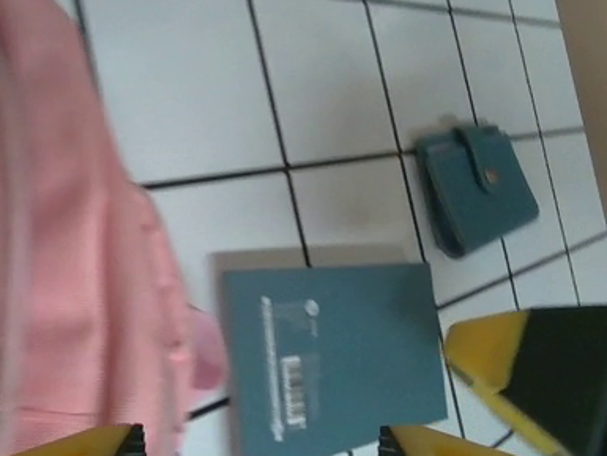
Which one is more distant from the lens: the small teal wallet at (476, 183) or the spot at (93, 190)? Use a full sentence.

Between the small teal wallet at (476, 183) and the spot at (93, 190), the more distant from the lens is the small teal wallet at (476, 183).

what's the real distance the small teal wallet at (476, 183) to the spot at (505, 275)
Use a full sentence.

In the real scene, the small teal wallet at (476, 183) and the spot at (505, 275) are separated by 80 mm, point to point.

What's the camera depth reading for the spot at (536, 261)? Use a full sentence.

The distance from the camera to the spot at (536, 261) is 502 mm.

